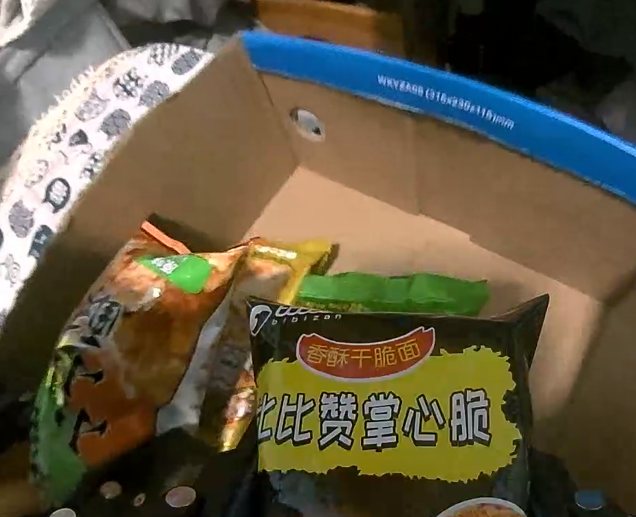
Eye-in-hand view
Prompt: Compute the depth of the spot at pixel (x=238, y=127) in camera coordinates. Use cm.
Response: Roughly 22.6 centimetres.

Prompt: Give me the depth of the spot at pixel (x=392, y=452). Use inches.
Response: Roughly 3.1 inches.

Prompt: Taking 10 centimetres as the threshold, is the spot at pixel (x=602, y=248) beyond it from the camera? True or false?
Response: True.

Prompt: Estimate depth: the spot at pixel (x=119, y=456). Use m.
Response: Roughly 0.128 metres.

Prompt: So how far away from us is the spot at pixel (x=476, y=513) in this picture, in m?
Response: Roughly 0.068 metres.

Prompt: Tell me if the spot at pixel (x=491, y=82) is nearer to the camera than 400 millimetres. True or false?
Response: False.

